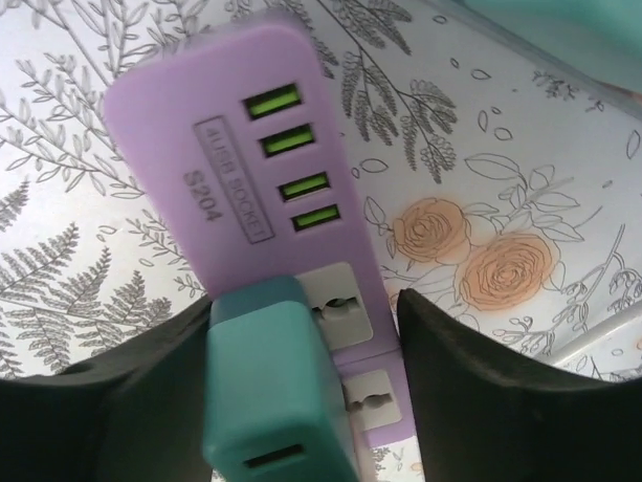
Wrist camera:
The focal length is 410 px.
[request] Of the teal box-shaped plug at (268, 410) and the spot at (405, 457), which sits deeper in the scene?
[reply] The spot at (405, 457).
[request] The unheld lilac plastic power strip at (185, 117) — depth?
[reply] ~3.4 inches.
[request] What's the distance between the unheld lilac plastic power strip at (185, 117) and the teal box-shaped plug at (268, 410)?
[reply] ~2.5 inches.
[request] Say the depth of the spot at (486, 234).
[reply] ~6.0 inches.
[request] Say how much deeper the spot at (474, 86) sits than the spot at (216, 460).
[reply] ~1.5 inches.
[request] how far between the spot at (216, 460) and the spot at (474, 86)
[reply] ~4.7 inches.
